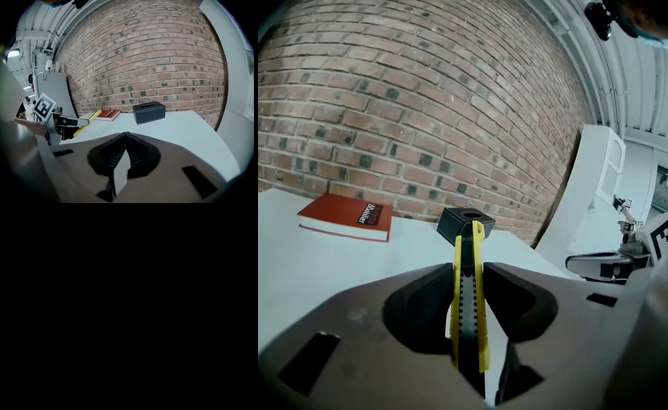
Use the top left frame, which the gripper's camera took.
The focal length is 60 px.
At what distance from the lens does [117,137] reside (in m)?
0.088

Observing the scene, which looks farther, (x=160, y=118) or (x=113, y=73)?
(x=113, y=73)

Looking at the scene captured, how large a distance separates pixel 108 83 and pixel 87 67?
1.262 feet

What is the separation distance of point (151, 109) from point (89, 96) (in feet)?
2.416

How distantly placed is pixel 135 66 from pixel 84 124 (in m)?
0.498

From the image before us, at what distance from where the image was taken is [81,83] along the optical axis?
68.9 cm

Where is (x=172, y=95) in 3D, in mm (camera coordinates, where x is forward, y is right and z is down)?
(408, 360, -57)

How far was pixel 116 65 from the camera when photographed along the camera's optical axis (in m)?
0.481

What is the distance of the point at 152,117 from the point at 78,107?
114.8cm

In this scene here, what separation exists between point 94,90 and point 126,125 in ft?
1.742

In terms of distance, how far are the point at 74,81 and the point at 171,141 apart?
125.3 centimetres

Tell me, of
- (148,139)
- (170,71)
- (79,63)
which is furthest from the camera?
(79,63)

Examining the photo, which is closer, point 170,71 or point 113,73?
point 170,71

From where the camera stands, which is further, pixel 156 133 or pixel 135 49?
pixel 135 49

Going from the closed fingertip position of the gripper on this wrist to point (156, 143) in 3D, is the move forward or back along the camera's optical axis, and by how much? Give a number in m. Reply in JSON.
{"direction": "back", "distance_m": 0.041}

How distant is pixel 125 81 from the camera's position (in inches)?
19.75

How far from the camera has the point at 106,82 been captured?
0.558m

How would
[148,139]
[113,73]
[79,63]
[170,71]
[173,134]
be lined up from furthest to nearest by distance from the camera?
[79,63], [113,73], [170,71], [173,134], [148,139]

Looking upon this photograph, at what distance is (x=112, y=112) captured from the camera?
55.5 cm

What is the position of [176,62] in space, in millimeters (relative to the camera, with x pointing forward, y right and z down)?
(325, 373, -303)

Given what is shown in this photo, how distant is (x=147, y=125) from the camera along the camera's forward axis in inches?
13.39

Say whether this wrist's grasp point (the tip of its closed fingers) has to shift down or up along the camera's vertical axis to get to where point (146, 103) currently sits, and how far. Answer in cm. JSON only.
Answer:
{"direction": "up", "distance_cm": 4.2}

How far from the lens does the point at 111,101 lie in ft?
1.992

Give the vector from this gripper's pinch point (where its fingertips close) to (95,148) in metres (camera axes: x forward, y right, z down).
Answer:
(-0.055, -0.028, -0.002)

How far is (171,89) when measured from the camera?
399mm

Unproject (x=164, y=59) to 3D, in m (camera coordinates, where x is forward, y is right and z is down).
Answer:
(0.351, 0.282, -0.323)

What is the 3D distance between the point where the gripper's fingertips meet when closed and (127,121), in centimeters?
34.4
